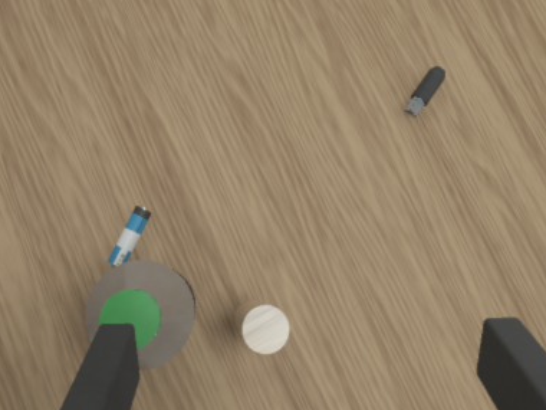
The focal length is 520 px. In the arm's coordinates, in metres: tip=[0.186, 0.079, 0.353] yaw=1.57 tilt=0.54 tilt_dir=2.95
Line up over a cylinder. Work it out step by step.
Cylinder: pixel (262, 327)
Where the gripper would land: (227, 301)
Offset right in the picture ≈ 0.017 m
Offset up in the picture ≈ -0.014 m
Picture right, in the arm's axes = (cos(yaw), sin(yaw)) = (cos(1.57), sin(1.57)) = (0.001, 1.000)
Picture up, in the arm's axes = (-sin(yaw), cos(yaw)) = (-1.000, 0.001)
Move = offset right × picture right + offset up × picture up = 0.017 × (0.001, 1.000) + (-0.014) × (-1.000, 0.001) = (0.014, 0.017) m
Target = tip + move = (0.186, 0.079) + (0.014, 0.017) = (0.200, 0.096) m
Distance to move = √(0.014² + 0.017²) = 0.022 m
Lined up to begin with (within 0.02 m)? 0.022 ≥ 0.02, so no
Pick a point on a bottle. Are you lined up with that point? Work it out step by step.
Bottle: pixel (145, 308)
Where the gripper would land: (227, 301)
Offset right in the picture ≈ -0.051 m
Offset up in the picture ≈ 0.003 m
Picture right, in the arm's axes = (cos(yaw), sin(yaw)) = (cos(1.57), sin(1.57)) = (0.001, 1.000)
Picture up, in the arm's axes = (-sin(yaw), cos(yaw)) = (-1.000, 0.001)
Move = offset right × picture right + offset up × picture up = -0.051 × (0.001, 1.000) + 0.003 × (-1.000, 0.001) = (-0.003, -0.051) m
Target = tip + move = (0.186, 0.079) + (-0.003, -0.051) = (0.183, 0.028) m
Distance to move = √((-0.003)² + (-0.051)²) = 0.051 m
Lined up (within 0.02 m)? 0.051 ≥ 0.02, so no
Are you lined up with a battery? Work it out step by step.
Battery: pixel (130, 236)
Where the gripper would land: (227, 301)
Offset right in the picture ≈ -0.078 m
Offset up in the picture ≈ 0.053 m
Picture right, in the arm's axes = (cos(yaw), sin(yaw)) = (cos(1.57), sin(1.57)) = (0.001, 1.000)
Picture up, in the arm's axes = (-sin(yaw), cos(yaw)) = (-1.000, 0.001)
Move = offset right × picture right + offset up × picture up = -0.078 × (0.001, 1.000) + 0.053 × (-1.000, 0.001) = (-0.053, -0.078) m
Target = tip + move = (0.186, 0.079) + (-0.053, -0.078) = (0.133, 0.001) m
Distance to move = √((-0.053)² + (-0.078)²) = 0.094 m
Lined up (within 0.02 m)? 0.094 ≥ 0.02, so no
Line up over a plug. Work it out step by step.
Plug: pixel (426, 91)
Where the gripper would land: (227, 301)
Offset right in the picture ≈ 0.177 m
Offset up in the picture ≈ 0.179 m
Picture right, in the arm's axes = (cos(yaw), sin(yaw)) = (cos(1.57), sin(1.57)) = (0.001, 1.000)
Picture up, in the arm's axes = (-sin(yaw), cos(yaw)) = (-1.000, 0.001)
Move = offset right × picture right + offset up × picture up = 0.177 × (0.001, 1.000) + 0.179 × (-1.000, 0.001) = (-0.179, 0.177) m
Target = tip + move = (0.186, 0.079) + (-0.179, 0.177) = (0.007, 0.256) m
Distance to move = √((-0.179)² + 0.177²) = 0.252 m
Lined up to begin with (within 0.02 m)? 0.252 ≥ 0.02, so no
